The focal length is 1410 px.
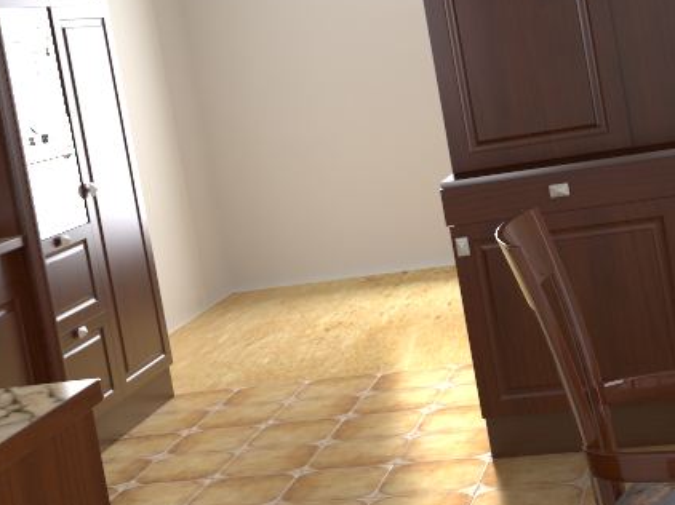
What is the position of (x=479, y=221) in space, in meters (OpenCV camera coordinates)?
(0.38, -0.09, 3.89)

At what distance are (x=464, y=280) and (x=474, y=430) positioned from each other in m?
0.64

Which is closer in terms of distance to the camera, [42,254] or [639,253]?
[639,253]

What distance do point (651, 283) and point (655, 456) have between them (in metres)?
2.21

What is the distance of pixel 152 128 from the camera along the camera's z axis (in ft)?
23.2

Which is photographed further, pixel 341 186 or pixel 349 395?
pixel 341 186

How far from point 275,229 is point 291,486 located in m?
3.77

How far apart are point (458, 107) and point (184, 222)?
139 inches

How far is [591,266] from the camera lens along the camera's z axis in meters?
3.84

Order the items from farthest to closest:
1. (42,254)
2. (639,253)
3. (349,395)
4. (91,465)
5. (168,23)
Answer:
(168,23) > (349,395) > (42,254) > (639,253) > (91,465)

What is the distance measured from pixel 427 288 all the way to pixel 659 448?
3095mm

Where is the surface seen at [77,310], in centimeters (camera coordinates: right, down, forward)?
(-87, 20, 473)

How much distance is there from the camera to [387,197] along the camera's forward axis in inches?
299

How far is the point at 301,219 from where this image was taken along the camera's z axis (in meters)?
7.73

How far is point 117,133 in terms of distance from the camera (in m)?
5.22

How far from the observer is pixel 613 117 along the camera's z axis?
3915 millimetres

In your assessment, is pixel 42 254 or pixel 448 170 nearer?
pixel 42 254

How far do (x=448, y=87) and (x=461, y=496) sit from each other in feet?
3.69

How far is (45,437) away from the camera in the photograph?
5.85ft

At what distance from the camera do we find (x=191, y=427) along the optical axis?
4.97m

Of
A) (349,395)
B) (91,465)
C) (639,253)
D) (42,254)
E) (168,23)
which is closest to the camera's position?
(91,465)

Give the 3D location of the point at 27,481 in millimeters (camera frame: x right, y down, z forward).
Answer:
(-380, 281, 1737)

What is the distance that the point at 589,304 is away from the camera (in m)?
3.86
